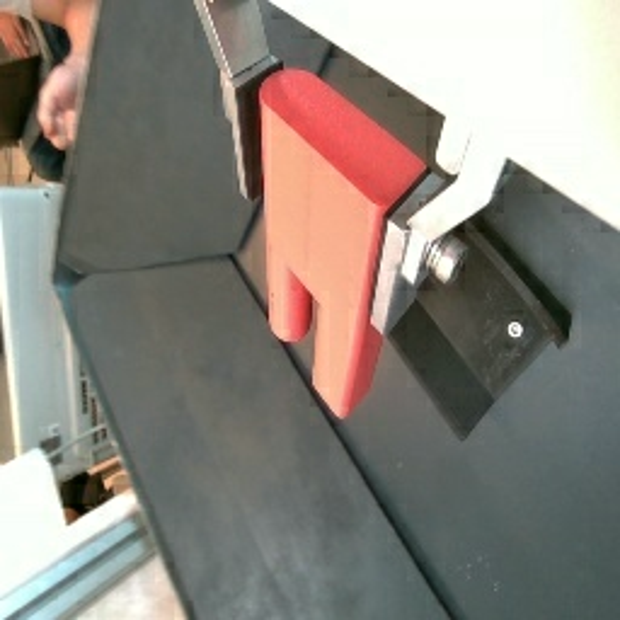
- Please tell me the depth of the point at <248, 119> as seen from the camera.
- approximately 13.3 cm
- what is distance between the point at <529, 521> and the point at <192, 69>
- approximately 45.3 cm
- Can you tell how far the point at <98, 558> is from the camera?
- approximately 41.3 cm
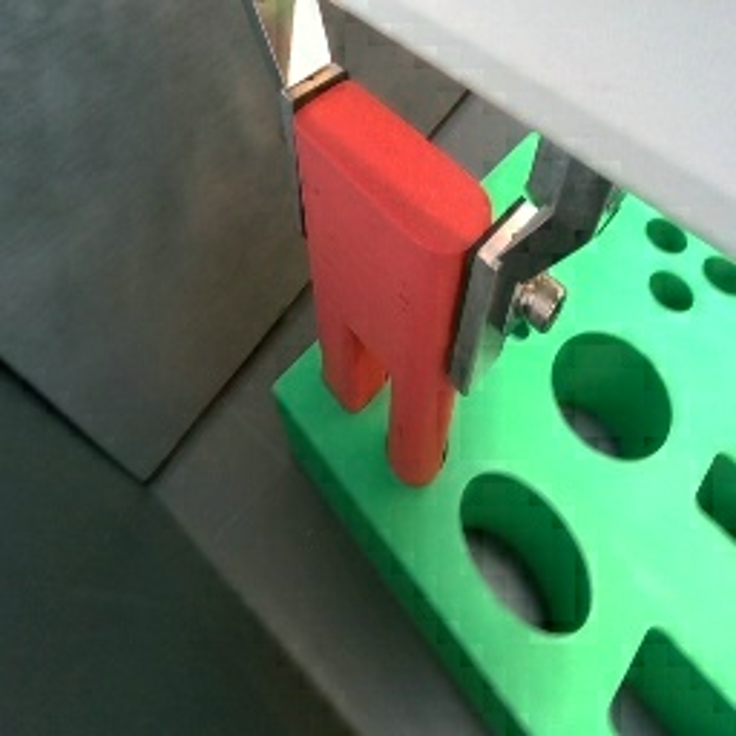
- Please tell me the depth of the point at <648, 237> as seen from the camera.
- approximately 25.8 cm
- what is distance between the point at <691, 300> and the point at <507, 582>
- approximately 14.3 cm
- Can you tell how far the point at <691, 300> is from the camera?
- approximately 22.7 cm
